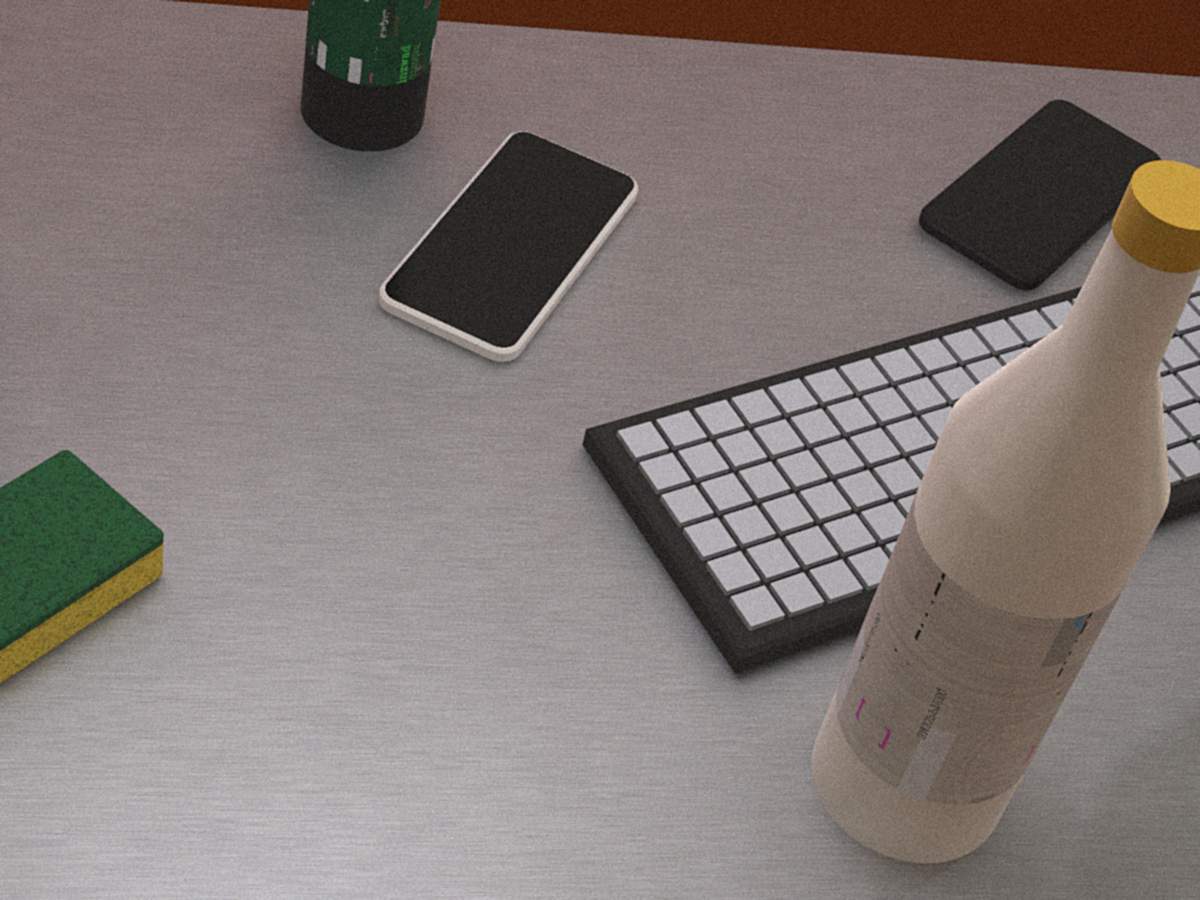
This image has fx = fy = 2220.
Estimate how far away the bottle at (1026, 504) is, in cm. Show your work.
True size ≈ 7.4 cm
Opposite edges: (931, 457), (1138, 560)
Apparent size = √((1138 - 931)² + (560 - 457)²) = 231 px
Distance from the camera = focal length · true size / apparent size = 2220 · 7.4 / 231 = 71.1 cm
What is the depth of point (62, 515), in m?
0.844
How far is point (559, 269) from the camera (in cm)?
100.9
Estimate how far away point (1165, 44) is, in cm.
270.6
